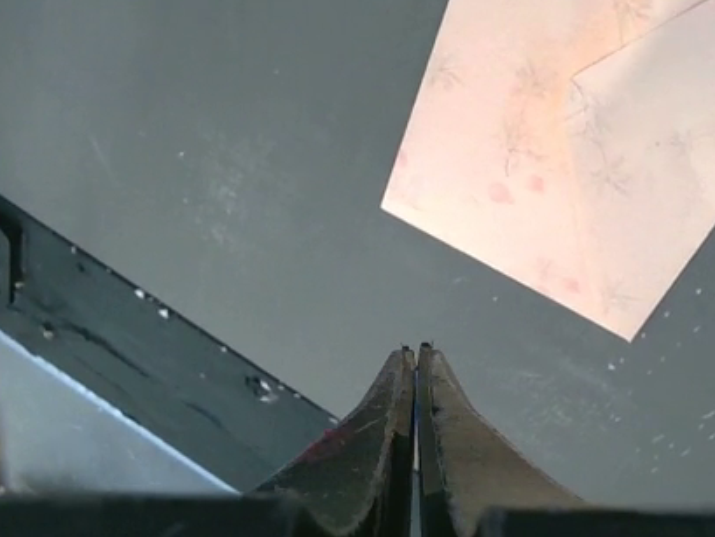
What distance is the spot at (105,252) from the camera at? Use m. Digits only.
0.384
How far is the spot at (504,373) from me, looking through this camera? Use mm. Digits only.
300
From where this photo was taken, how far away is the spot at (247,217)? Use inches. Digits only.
12.6
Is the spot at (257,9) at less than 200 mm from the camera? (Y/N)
N
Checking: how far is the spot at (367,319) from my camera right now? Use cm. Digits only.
32.0
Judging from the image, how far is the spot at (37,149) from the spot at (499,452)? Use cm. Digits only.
33.4
